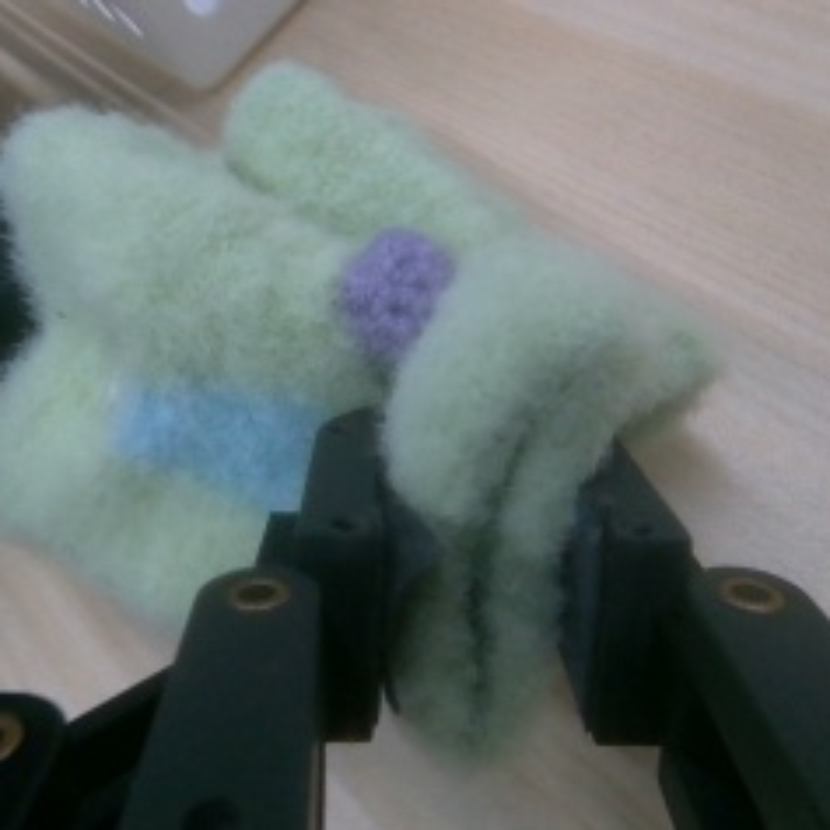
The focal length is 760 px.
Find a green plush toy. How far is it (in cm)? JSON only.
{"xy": [288, 278], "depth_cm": 9.5}
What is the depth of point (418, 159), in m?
0.107
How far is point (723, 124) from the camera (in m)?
0.139
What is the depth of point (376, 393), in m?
0.098
